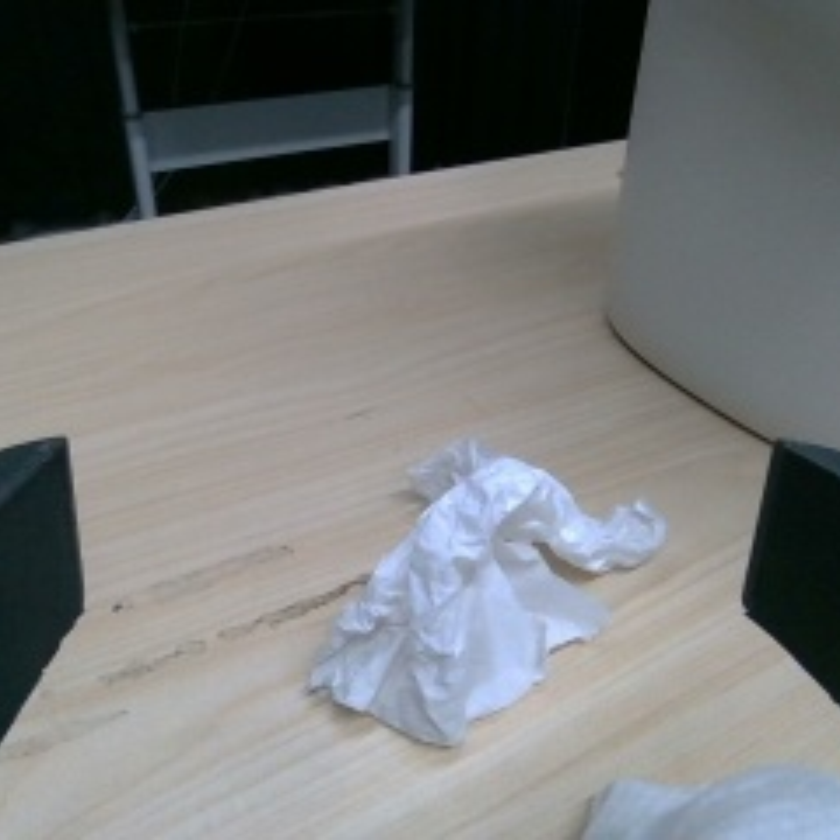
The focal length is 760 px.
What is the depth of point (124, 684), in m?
0.202
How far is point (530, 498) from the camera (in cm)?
19.6
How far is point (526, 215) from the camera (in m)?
0.484
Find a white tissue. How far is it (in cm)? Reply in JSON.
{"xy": [463, 614], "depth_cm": 18.9}
